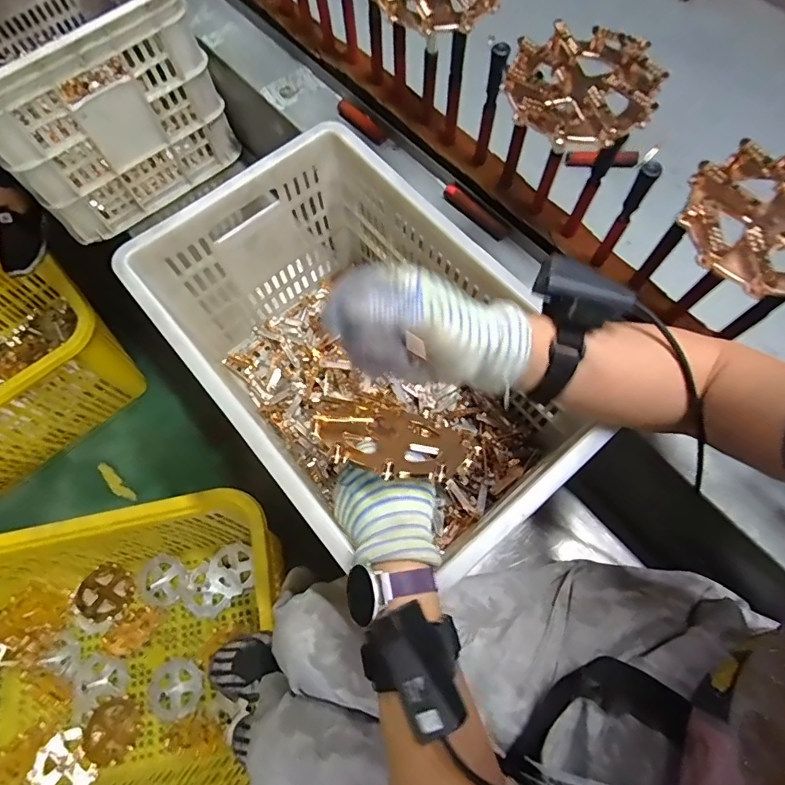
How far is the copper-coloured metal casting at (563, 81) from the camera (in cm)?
41.5
